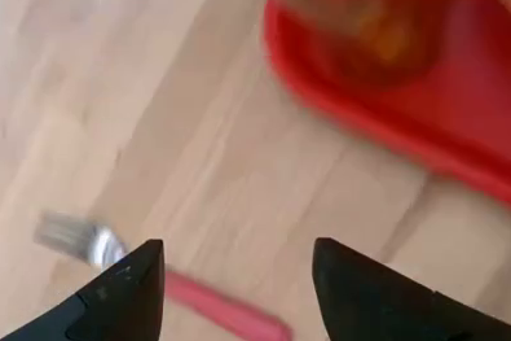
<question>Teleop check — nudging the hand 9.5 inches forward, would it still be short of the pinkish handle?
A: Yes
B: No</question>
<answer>B</answer>
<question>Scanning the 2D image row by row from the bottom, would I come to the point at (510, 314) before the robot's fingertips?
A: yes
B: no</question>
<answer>A</answer>
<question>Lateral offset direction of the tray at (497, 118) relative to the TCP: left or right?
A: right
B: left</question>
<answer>A</answer>
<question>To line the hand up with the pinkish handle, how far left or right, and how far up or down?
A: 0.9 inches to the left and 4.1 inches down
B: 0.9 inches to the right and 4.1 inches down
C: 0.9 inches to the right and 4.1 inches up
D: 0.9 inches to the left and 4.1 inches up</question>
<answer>B</answer>
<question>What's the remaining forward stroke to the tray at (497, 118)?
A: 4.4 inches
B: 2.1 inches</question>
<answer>A</answer>
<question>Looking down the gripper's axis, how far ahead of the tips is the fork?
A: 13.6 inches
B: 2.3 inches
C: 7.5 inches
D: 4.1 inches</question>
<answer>C</answer>
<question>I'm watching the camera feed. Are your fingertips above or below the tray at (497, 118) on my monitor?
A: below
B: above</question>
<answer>A</answer>
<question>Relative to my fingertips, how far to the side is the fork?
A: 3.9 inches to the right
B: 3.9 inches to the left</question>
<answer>B</answer>
